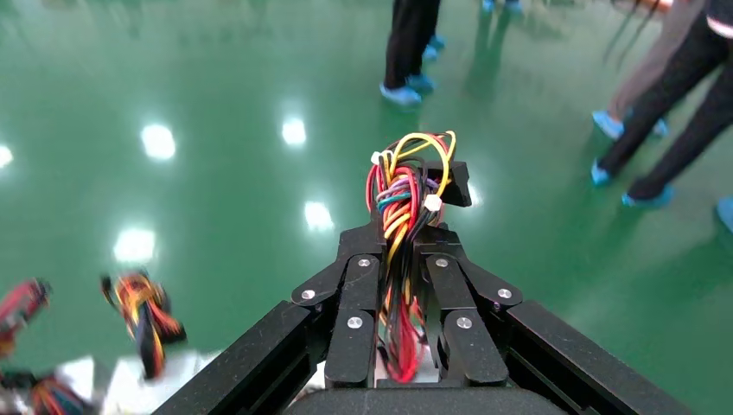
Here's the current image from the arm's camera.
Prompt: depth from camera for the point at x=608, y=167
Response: 4.9 feet.

